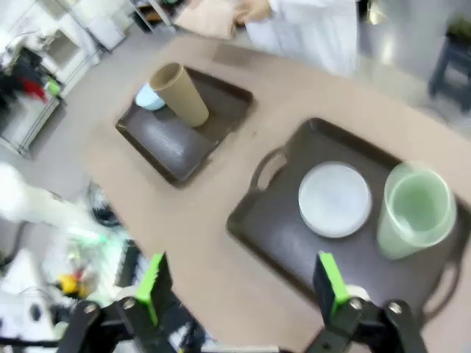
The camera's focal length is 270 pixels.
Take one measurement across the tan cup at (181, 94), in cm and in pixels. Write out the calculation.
Physical size ≈ 6.8 cm
Opposite edges: (169, 106), (193, 84)
Size in the image = √((193 - 169)² + (106 - 84)²) = 33 px
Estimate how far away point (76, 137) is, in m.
2.485
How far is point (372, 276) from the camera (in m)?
0.378
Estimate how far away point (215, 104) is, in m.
0.640
